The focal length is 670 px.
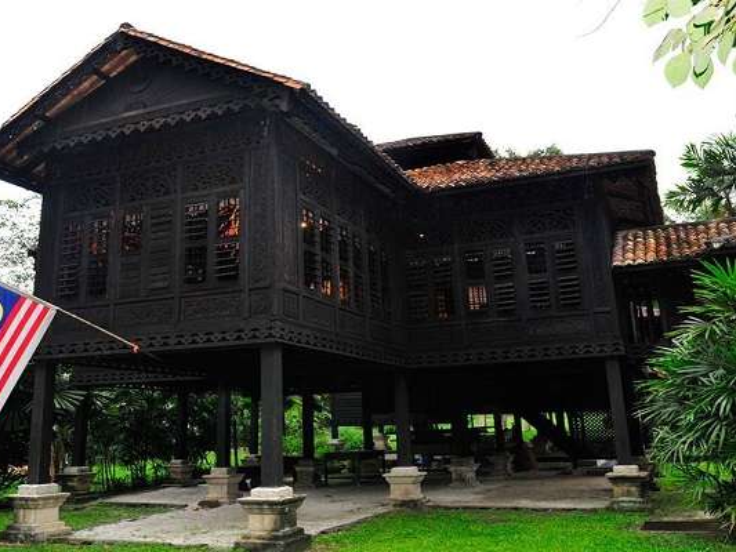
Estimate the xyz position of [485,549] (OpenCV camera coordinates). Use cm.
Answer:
(154, 359, 879)

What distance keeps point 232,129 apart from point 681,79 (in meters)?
9.10

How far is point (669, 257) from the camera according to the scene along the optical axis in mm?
13453

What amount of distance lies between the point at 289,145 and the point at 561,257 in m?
6.06

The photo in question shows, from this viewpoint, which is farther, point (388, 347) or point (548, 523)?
point (388, 347)

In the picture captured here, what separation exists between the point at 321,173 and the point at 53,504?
23.2ft

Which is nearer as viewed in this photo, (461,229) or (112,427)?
(461,229)

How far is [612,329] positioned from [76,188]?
10199mm

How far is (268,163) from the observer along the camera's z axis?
10336 mm

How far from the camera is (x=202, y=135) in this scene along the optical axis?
11.1 meters

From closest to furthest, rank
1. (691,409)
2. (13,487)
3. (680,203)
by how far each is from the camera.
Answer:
(691,409) < (13,487) < (680,203)

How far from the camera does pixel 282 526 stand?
9.09 meters

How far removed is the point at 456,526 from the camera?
1081cm

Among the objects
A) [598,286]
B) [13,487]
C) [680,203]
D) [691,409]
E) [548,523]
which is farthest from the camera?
[680,203]

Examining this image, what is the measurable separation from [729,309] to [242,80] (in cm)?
769

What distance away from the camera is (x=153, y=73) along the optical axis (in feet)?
37.0

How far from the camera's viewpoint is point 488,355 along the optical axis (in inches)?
529

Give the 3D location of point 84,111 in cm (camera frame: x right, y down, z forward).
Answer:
(-488, -285, 1171)

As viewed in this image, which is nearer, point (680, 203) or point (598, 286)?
point (598, 286)

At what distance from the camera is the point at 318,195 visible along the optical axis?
11660 millimetres

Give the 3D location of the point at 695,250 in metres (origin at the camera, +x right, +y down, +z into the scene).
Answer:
(6.63, -0.52, 13.50)

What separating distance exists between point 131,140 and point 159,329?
3.44m

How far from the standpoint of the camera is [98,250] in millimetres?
11585
